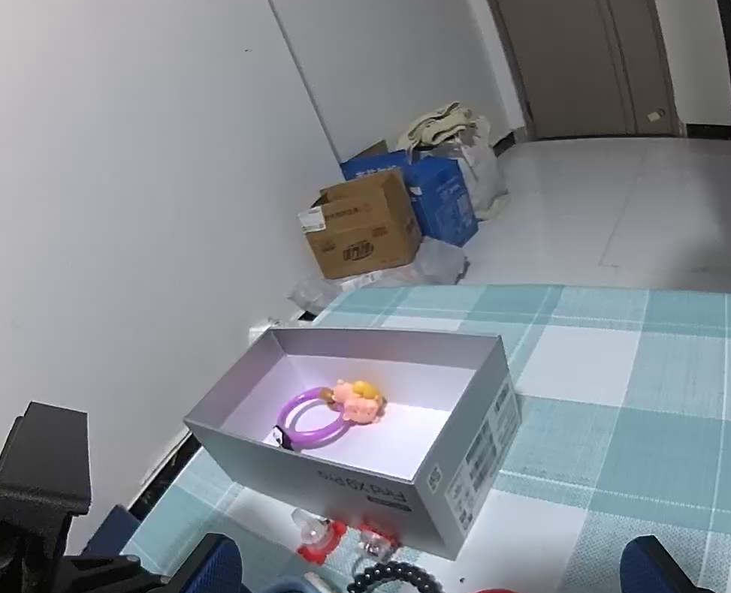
<question>How far does the camera sit from the point at x=280, y=398?</question>
<answer>0.341 meters</answer>
<question>How far does the camera sit from the point at x=379, y=392?</question>
<answer>0.306 meters</answer>
<question>How far does the camera sit from the point at x=640, y=220?</question>
<answer>1.265 meters</answer>
<question>How far does the camera sit from the point at x=386, y=268?</question>
<answer>1.241 meters</answer>
<question>How far does the camera sit from the point at x=116, y=415?</question>
<answer>0.931 meters</answer>
<question>How far does the camera sit from the point at x=538, y=193?</question>
<answer>1.710 meters</answer>
